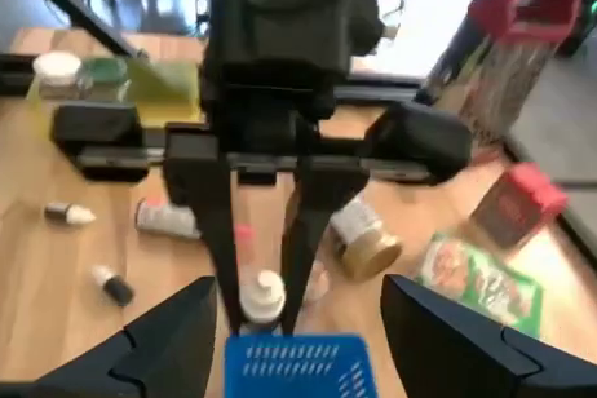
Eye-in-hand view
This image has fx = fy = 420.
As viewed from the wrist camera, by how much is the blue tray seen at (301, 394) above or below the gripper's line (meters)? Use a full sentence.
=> In the gripper's frame, the blue tray seen at (301, 394) sits relative to its pointing line, up or down, at 0.203 m down.
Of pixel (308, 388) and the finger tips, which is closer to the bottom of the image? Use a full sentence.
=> Pixel (308, 388) is nearer the bottom of the image than the finger tips.
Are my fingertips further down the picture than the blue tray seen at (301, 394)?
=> No.
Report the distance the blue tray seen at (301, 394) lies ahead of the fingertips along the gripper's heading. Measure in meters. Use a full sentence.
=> The axial distance from the jaws to the blue tray seen at (301, 394) is 0.187 m.
